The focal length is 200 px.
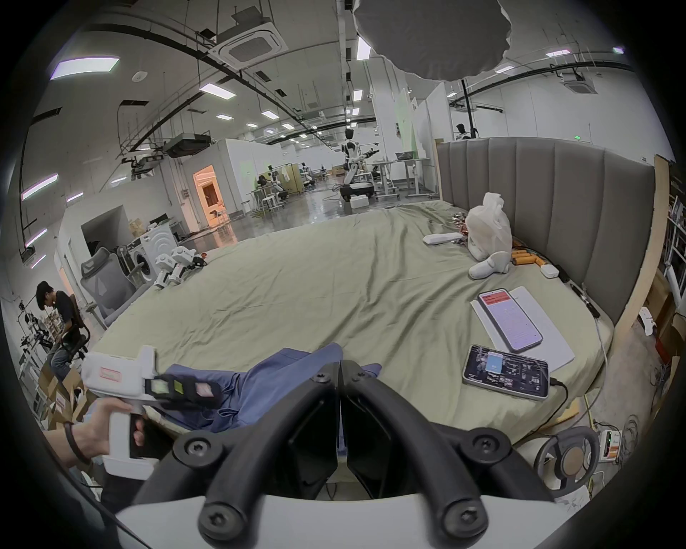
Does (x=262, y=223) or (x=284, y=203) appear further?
(x=284, y=203)

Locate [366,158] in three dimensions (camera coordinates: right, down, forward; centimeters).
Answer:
(46.4, -237.8, 371.4)

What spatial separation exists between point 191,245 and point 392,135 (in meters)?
6.734

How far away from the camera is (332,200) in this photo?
15.672 ft

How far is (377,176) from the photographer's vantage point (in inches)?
206.72

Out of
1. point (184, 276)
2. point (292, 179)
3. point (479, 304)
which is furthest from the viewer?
point (292, 179)

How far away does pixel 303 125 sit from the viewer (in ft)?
20.799

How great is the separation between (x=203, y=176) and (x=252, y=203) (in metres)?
2.542

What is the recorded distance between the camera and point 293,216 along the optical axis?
4303mm

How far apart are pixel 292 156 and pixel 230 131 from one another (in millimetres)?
2899

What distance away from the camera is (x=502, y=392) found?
198mm

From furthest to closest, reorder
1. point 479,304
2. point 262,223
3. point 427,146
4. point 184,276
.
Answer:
point 262,223 → point 427,146 → point 184,276 → point 479,304

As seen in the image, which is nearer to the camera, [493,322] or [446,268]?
[493,322]

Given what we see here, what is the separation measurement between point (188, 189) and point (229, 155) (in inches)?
92.03

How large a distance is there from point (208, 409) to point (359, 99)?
8325mm

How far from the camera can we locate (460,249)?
567 millimetres

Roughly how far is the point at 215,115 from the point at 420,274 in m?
9.445

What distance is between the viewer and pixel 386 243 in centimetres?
70.3

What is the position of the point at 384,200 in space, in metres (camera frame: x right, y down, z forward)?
(0.791, -1.425, 3.680)

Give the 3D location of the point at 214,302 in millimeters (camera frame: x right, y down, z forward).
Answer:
(-429, 93, 588)

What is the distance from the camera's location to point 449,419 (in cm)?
20.0

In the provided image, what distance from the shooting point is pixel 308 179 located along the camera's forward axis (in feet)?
23.272

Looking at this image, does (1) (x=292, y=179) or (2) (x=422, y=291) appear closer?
(2) (x=422, y=291)
